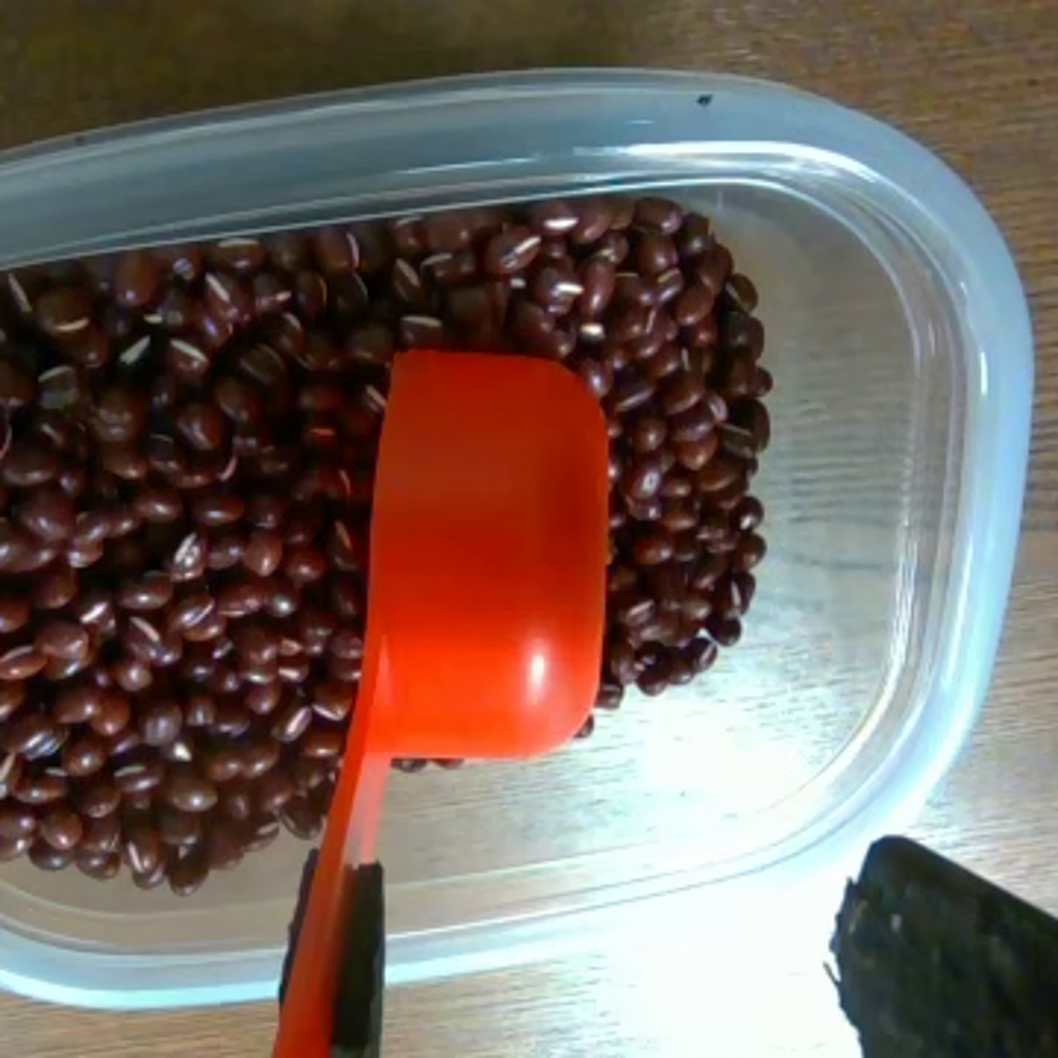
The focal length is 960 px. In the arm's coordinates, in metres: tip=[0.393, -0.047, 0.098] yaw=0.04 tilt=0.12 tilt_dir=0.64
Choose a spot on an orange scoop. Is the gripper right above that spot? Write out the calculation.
Orange scoop: at (483, 642)
Going straight down, the gripper lands at: (377, 714)
Error right in the picture ≈ 0.013 m
Error up in the picture ≈ 0.010 m
Picture right, in the arm's axes = (cos(yaw), sin(yaw)) = (cos(0.04), sin(0.04)) = (0.999, 0.040)
Picture up, in the arm's axes = (-sin(yaw), cos(yaw)) = (-0.040, 0.999)
Move = error right · picture right + error up · picture up = 0.013 · (0.999, 0.040) + 0.010 · (-0.040, 0.999) = (0.013, 0.011) m
Target = tip + move = (0.393, -0.047) + (0.013, 0.011) = (0.406, -0.036) m
Distance to move = √(0.013² + 0.011²) = 0.017 m
Lined up (within 0.02 m)? 0.017 < 0.02, so yes
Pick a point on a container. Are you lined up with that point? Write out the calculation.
Container: at (706, 812)
Going straight down, the gripper lands at: (377, 714)
Error right in the picture ≈ 0.085 m
Error up in the picture ≈ -0.079 m
Picture right, in the arm's axes = (cos(yaw), sin(yaw)) = (cos(0.04), sin(0.04)) = (0.999, 0.040)
Picture up, in the arm's axes = (-sin(yaw), cos(yaw)) = (-0.040, 0.999)
Move = error right · picture right + error up · picture up = 0.085 · (0.999, 0.040) + (-0.079) · (-0.040, 0.999) = (0.088, -0.076) m
Target = tip + move = (0.393, -0.047) + (0.088, -0.076) = (0.481, -0.123) m
Distance to move = √(0.088² + (-0.076)²) = 0.116 m
Lined up (within 0.02 m)? 0.116 ≥ 0.02, so no
